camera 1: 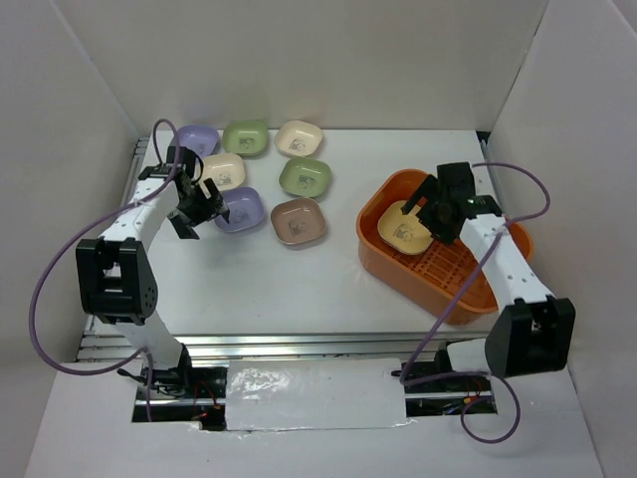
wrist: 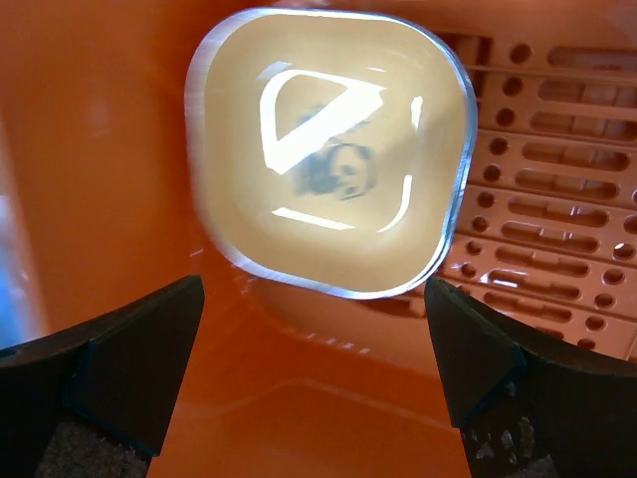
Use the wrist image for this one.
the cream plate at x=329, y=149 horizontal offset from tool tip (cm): right: 0.6
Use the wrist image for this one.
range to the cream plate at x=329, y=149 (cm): 22.6
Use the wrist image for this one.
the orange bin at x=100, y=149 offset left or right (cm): left: 10.1
